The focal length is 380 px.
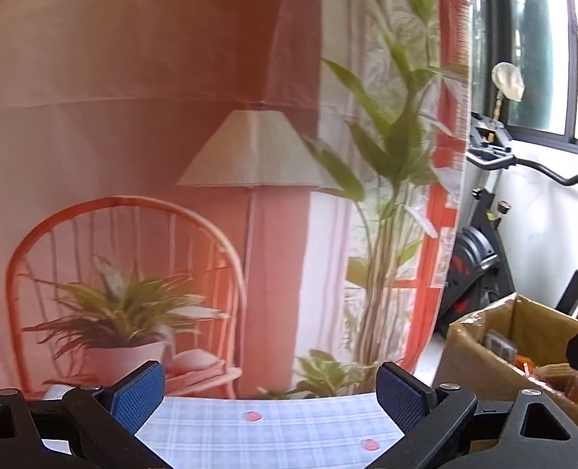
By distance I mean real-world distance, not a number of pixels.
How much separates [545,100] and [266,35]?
1.567 m

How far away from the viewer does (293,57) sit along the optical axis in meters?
0.540

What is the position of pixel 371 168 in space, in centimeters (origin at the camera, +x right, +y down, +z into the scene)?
(14.7, -11.9, 66.1)

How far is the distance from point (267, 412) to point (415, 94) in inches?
24.10

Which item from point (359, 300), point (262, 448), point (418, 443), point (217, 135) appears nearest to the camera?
point (418, 443)

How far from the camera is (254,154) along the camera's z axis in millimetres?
562

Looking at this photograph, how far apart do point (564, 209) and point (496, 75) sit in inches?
30.07

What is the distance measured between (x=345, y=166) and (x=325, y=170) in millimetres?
41

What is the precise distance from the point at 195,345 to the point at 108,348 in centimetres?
15.2

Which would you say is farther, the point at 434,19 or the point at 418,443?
the point at 434,19

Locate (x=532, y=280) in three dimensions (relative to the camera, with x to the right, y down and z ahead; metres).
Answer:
(1.027, 0.161, 1.345)

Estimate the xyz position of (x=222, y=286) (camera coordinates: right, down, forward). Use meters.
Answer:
(-0.108, 0.084, 0.608)

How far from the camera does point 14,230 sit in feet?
1.424

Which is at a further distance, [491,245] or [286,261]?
[491,245]

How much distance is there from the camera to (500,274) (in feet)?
4.090

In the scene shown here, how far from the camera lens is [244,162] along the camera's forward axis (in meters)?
0.559

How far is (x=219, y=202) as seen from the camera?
0.562m

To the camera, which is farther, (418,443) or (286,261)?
(286,261)

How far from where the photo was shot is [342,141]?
620mm

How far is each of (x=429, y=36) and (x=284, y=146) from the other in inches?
15.16

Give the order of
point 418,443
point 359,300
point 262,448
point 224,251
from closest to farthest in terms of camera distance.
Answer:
1. point 418,443
2. point 262,448
3. point 224,251
4. point 359,300

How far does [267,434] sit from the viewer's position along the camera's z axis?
47.6cm

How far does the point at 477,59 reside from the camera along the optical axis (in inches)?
67.02
